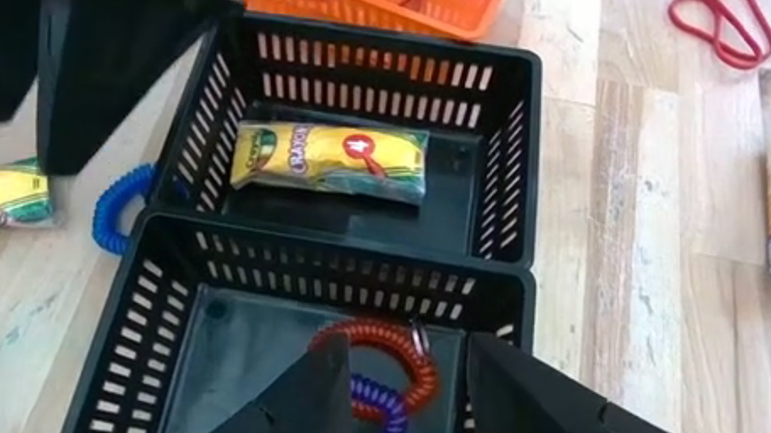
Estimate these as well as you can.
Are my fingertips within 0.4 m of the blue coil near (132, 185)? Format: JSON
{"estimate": true}
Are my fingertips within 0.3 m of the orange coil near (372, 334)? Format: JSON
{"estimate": true}
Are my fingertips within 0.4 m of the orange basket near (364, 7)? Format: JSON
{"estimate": true}
